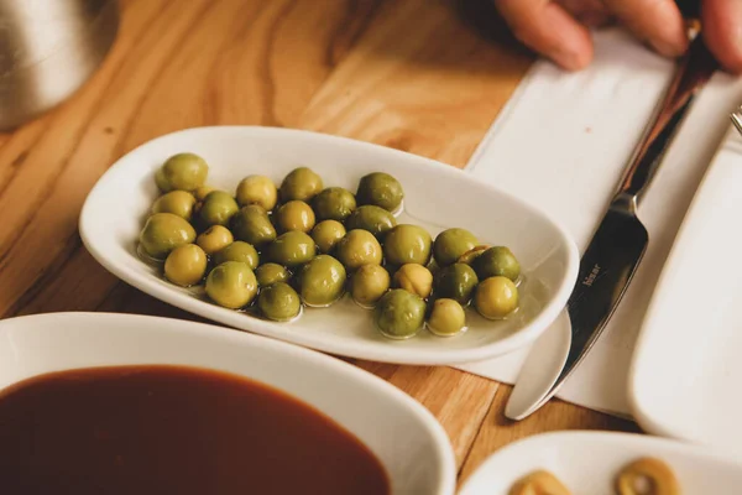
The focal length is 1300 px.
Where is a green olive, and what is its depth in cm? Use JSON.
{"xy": [165, 234], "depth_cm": 45.2}
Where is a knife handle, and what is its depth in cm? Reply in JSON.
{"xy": [664, 124], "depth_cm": 51.4}
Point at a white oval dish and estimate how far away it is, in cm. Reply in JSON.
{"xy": [339, 167], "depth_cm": 48.8}
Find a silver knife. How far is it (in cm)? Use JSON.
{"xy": [621, 228], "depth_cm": 47.4}
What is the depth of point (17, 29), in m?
0.481
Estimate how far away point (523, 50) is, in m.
0.563
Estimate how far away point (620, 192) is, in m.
0.488
